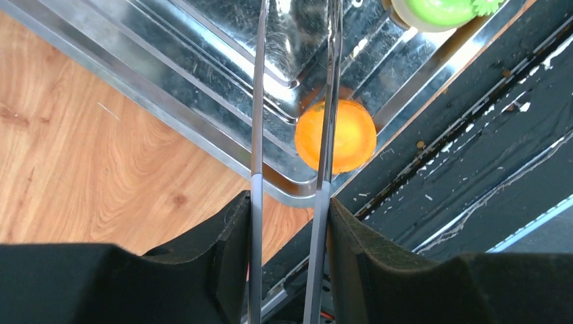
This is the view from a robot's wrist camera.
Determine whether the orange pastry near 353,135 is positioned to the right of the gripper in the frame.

Yes.

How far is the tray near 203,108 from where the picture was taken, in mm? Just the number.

250

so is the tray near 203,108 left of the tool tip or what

Yes.

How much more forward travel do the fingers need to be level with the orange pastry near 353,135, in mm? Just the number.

81

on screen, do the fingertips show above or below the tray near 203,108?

Below.

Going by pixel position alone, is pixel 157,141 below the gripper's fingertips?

No.

